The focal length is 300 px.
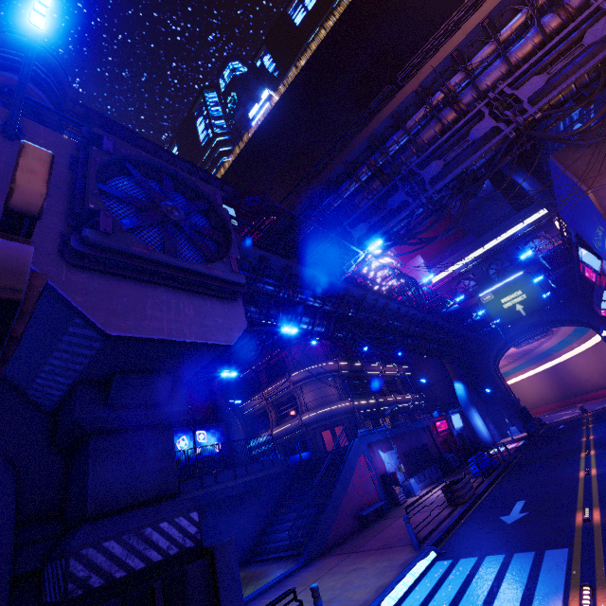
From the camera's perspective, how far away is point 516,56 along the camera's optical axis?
47.7 ft

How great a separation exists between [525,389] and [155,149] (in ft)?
280

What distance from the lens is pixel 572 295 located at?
37.7 meters

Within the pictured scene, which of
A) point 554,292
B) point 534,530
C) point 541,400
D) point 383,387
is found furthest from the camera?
point 541,400

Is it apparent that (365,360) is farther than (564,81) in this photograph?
Yes

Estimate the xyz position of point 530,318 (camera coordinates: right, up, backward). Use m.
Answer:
(30.86, -2.12, -41.06)

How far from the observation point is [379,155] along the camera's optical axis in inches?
699

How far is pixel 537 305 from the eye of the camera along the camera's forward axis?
40281 mm

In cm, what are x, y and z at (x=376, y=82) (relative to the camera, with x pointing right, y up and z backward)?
(1487, 4462, -6141)

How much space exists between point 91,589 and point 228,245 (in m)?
8.64

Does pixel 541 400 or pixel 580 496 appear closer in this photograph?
pixel 580 496

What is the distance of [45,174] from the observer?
10.0ft

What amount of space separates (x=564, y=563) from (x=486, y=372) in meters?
41.1

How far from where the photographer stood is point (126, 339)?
22.0 feet

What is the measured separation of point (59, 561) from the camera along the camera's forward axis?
6.32 metres

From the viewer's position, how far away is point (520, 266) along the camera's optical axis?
4547 cm

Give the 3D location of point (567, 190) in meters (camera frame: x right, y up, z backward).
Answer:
(14.25, 6.04, -16.31)

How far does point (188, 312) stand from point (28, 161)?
5.40 metres

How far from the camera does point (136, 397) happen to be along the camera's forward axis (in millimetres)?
8508

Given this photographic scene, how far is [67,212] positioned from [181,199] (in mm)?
3265

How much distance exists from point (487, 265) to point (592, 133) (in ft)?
119

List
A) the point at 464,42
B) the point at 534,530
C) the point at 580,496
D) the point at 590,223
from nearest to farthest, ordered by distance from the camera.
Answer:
the point at 534,530, the point at 580,496, the point at 464,42, the point at 590,223

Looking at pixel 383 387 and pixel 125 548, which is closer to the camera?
pixel 125 548
